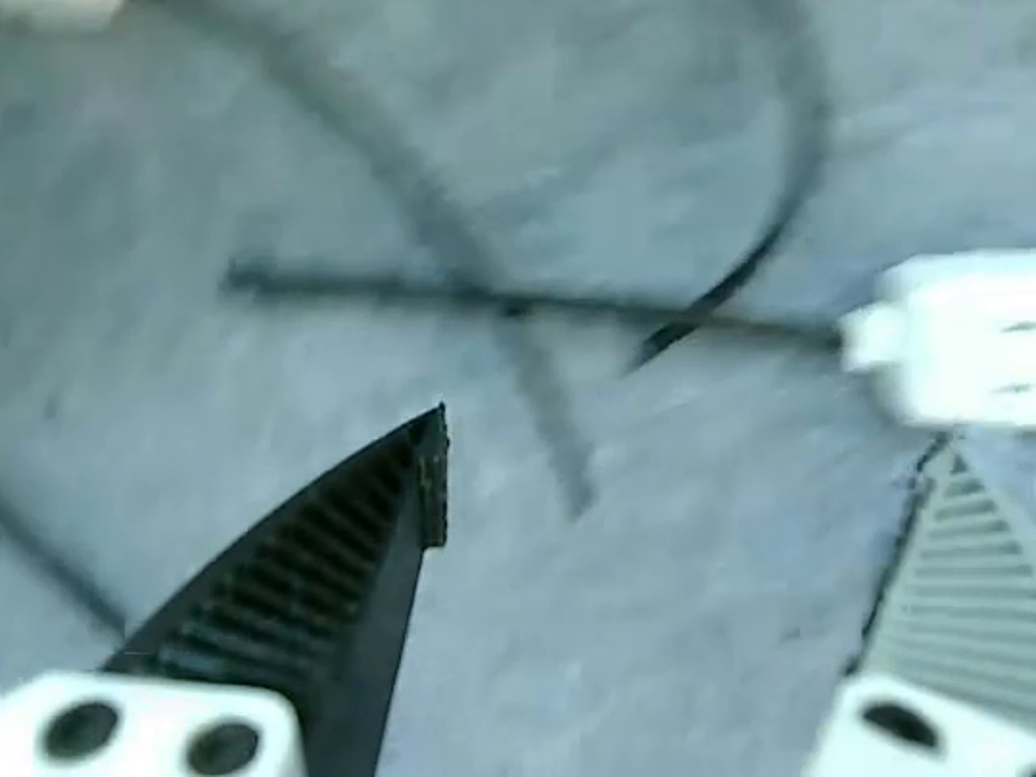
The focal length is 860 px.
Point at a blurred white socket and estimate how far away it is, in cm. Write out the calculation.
Pixel: (994, 340)
Opposite edges: (970, 252), (970, 424)
Span in the image = 424 - 252 = 172 px
True span: about 3.2 cm
Depth = focal length * true span / span in the image = 860 * 3.2 / 172 = 16.0 cm
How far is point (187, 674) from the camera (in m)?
0.079
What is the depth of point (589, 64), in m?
0.162
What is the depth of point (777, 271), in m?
0.171
